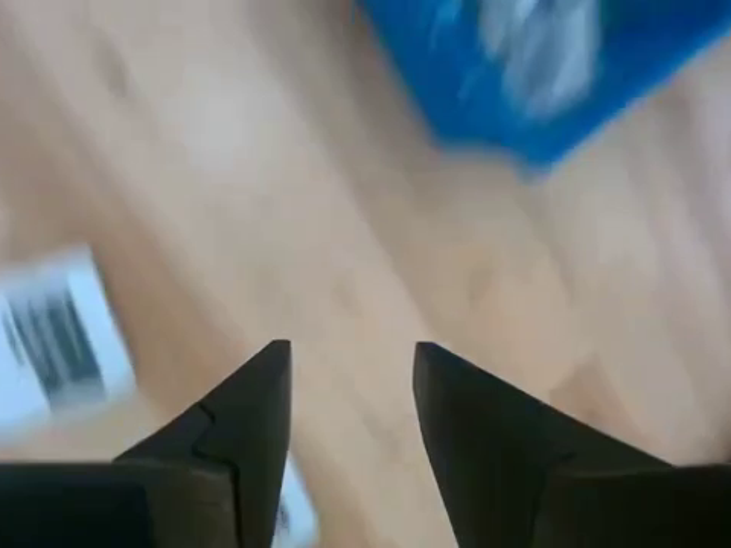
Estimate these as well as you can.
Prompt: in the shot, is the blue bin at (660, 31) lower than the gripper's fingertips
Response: No.

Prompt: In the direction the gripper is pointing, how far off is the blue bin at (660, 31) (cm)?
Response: 11.5 cm in the pointing direction.

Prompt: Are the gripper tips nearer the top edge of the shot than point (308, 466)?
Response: Yes.

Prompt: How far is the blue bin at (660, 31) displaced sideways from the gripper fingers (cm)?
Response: My estimate is 12.4 cm to the right.

